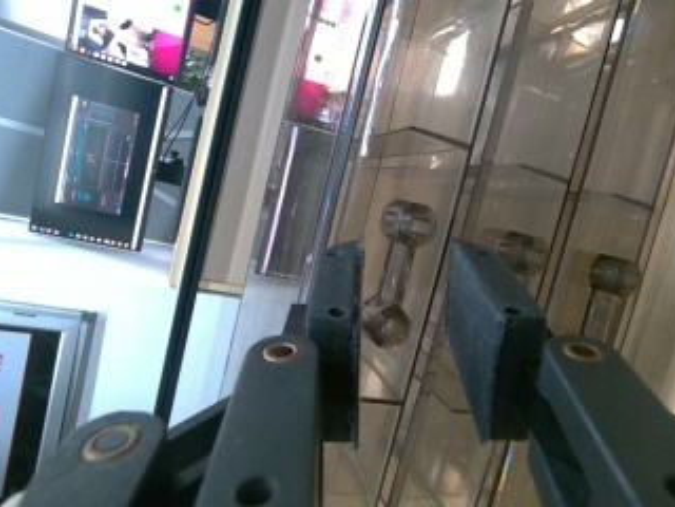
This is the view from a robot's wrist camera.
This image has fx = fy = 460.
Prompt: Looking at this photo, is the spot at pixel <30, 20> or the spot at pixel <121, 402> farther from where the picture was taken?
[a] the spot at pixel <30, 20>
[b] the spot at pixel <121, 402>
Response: [a] the spot at pixel <30, 20>

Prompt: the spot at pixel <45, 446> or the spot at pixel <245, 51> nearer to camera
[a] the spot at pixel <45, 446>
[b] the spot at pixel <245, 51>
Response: [b] the spot at pixel <245, 51>

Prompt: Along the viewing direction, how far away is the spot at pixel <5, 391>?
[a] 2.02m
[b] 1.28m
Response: [b] 1.28m

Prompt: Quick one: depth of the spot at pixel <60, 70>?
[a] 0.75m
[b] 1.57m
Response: [b] 1.57m

